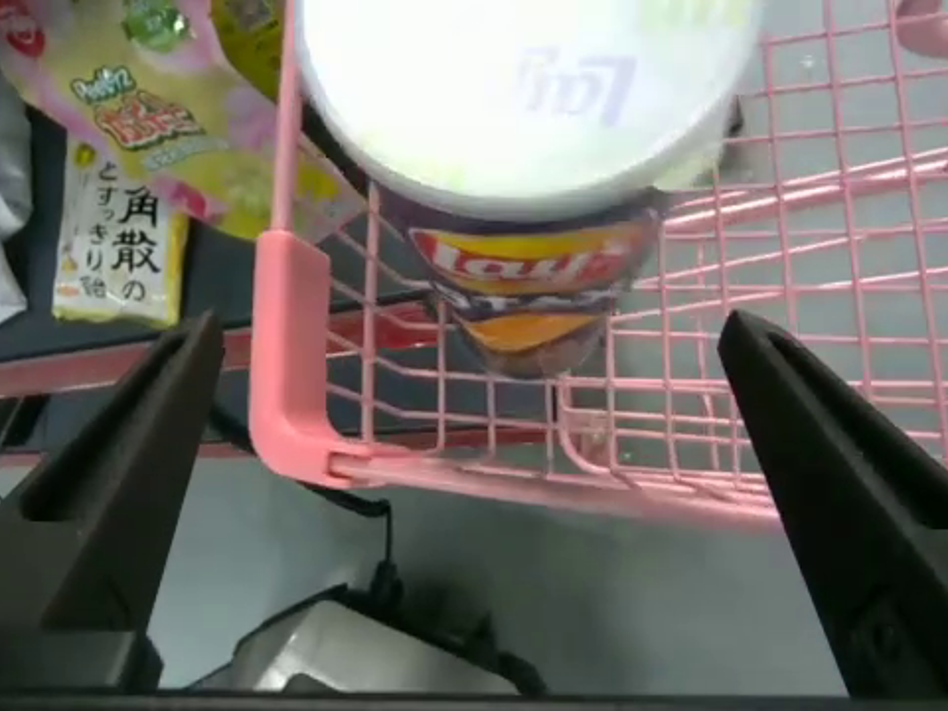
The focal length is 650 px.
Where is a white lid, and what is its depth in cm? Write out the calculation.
Pixel: (514, 107)
Opposite edges: (320, 109), (727, 109)
Span in the image = 727 - 320 = 407 px
Physical span ≈ 5.8 cm
Depth = focal length × physical span / span in the image = 650 × 5.8 / 407 = 9.3 cm
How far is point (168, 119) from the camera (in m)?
0.357
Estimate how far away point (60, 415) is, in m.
1.099
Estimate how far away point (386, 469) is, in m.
0.185
